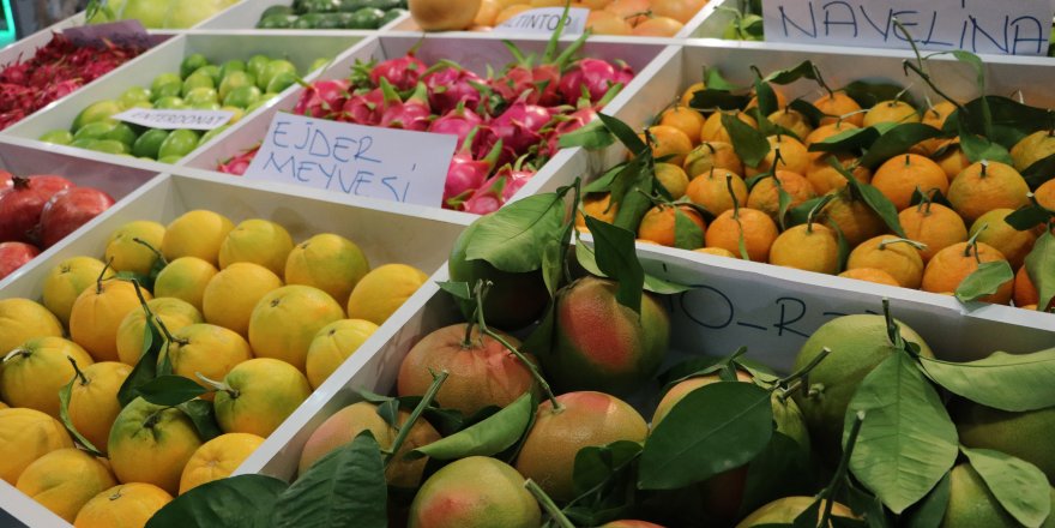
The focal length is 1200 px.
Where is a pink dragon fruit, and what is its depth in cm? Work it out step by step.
Pixel: (452, 87)
Endpoints: (422, 78), (482, 96)
Apparent span = sqrt((482 - 422)^2 + (96 - 78)^2) = 63 px
True span ≈ 7.4 cm
Depth = focal length * true span / apparent span = 1200 * 7.4 / 63 = 141.0 cm
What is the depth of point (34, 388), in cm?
103.6
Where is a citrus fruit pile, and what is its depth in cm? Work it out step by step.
Pixel: (179, 96)
Endpoints: (40, 139), (325, 60)
Apparent span = sqrt((325 - 40)^2 + (139 - 60)^2) = 296 px
True span ≈ 40.3 cm
Depth = focal length * true span / apparent span = 1200 * 40.3 / 296 = 163.4 cm
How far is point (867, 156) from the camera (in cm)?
108.9
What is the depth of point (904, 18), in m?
1.244
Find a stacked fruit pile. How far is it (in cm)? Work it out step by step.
Pixel: (470, 112)
Endpoints: (218, 166), (632, 76)
Apparent span = sqrt((632 - 218)^2 + (166 - 76)^2) = 424 px
True span ≈ 48.4 cm
Depth = focal length * true span / apparent span = 1200 * 48.4 / 424 = 137.0 cm
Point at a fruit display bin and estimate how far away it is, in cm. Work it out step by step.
Pixel: (433, 53)
Endpoints: (185, 161), (663, 49)
Apparent span = sqrt((663 - 185)^2 + (161 - 49)^2) = 491 px
True span ≈ 60.1 cm
Depth = focal length * true span / apparent span = 1200 * 60.1 / 491 = 146.9 cm
